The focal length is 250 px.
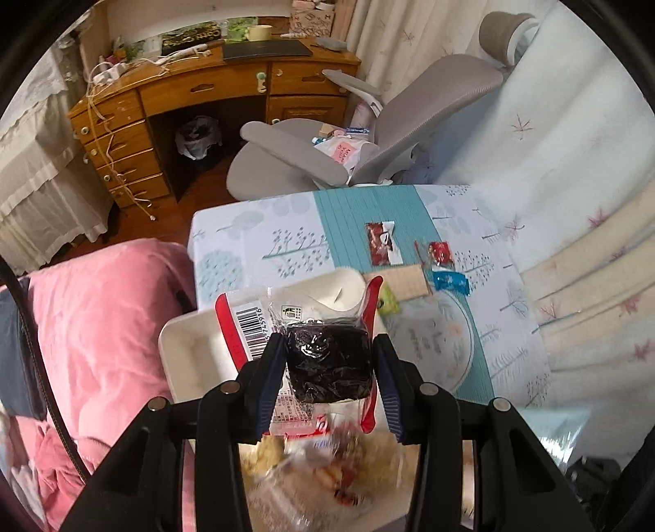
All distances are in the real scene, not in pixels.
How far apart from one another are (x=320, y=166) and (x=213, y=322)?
33.8 centimetres

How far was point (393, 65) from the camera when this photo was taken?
629 millimetres

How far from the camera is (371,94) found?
0.724 meters

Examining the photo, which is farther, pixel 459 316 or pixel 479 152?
pixel 479 152

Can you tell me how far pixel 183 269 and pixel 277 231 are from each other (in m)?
0.334

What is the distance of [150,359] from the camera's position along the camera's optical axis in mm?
403

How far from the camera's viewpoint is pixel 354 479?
248 millimetres

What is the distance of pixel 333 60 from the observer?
0.673 m

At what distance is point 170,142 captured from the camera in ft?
3.133

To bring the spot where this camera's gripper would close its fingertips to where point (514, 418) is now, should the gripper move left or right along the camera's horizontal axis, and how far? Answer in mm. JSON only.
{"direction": "right", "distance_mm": 60}

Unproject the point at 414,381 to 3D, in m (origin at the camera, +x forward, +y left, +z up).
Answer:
(0.080, -0.031, -0.037)

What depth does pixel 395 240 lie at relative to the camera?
17.26 inches

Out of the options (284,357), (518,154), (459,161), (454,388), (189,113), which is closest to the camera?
(284,357)

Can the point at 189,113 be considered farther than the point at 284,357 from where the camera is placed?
Yes

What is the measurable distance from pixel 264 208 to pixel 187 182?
3.670ft

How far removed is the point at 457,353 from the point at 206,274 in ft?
1.396

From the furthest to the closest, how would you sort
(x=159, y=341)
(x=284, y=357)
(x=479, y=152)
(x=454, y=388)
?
(x=479, y=152) → (x=454, y=388) → (x=159, y=341) → (x=284, y=357)

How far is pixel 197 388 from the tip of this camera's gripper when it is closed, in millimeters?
243

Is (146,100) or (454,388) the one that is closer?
(454,388)

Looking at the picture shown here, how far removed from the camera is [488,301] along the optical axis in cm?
42.9

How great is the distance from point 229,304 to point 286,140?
412 millimetres

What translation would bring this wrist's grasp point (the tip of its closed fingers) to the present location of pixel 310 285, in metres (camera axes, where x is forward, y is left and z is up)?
(0.169, 0.018, 0.026)

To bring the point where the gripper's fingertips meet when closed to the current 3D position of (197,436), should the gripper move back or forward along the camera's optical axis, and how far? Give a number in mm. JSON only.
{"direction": "back", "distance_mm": 78}

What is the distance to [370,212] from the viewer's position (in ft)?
1.485

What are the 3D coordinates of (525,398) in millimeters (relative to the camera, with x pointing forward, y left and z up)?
(359, -420, -255)

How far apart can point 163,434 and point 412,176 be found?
0.848 m

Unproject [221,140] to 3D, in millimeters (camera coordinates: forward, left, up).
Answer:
(1172, 585, 761)
